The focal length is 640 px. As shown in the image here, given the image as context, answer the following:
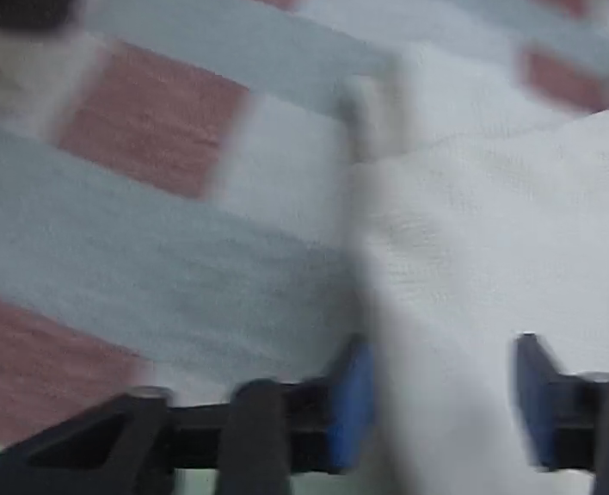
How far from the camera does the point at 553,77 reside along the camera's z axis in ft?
1.220

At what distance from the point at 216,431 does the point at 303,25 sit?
27.1cm

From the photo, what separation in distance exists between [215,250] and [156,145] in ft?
0.175

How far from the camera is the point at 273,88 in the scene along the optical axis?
11.56 inches

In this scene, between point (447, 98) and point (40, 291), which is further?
point (447, 98)

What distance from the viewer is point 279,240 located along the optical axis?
9.85 inches

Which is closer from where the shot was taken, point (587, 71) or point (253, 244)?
point (253, 244)

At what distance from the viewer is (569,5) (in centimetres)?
43.5

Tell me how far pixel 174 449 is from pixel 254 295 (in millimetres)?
140

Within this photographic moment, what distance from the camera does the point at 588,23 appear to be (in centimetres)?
42.9

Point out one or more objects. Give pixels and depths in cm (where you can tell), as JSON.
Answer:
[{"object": "pink-and-grey checked bedsheet", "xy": [223, 74], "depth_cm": 28.9}, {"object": "folded cream knitted cloth", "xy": [584, 229]}]

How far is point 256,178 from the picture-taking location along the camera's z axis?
0.263 meters

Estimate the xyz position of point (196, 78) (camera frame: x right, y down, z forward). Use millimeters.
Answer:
(-51, -75, 283)

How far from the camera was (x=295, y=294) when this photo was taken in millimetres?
240

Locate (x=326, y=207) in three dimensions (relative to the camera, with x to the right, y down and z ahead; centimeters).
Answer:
(0.9, -1.6, 26.5)

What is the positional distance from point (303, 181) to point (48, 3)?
0.129 m

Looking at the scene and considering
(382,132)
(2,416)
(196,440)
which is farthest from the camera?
(382,132)

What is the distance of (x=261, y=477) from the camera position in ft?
0.255
